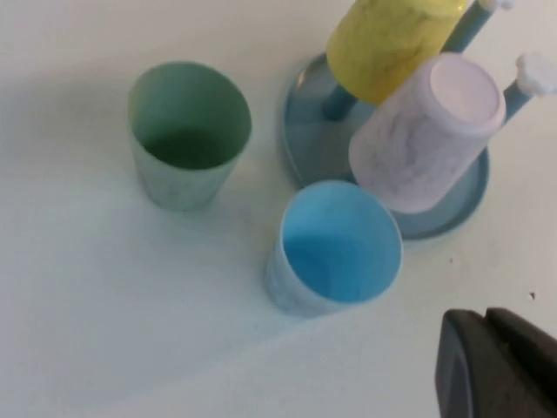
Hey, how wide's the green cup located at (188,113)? 7.9 cm
